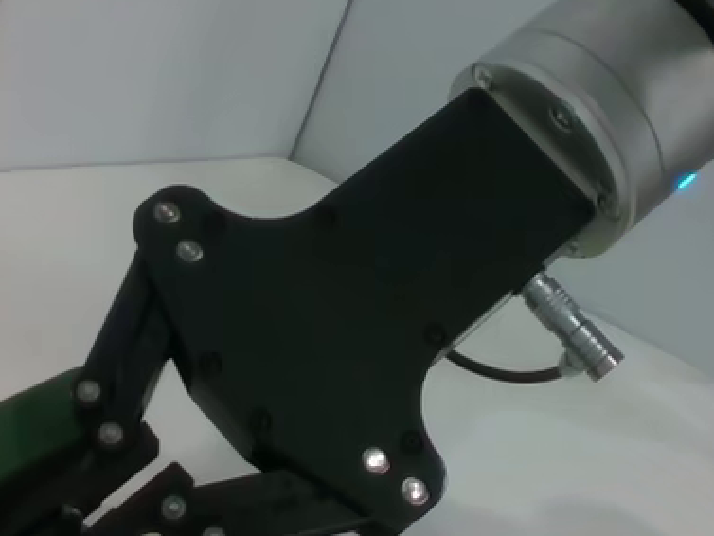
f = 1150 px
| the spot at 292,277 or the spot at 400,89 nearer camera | The spot at 292,277. |
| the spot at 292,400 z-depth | 9.2 inches. |
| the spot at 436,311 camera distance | 9.6 inches. |
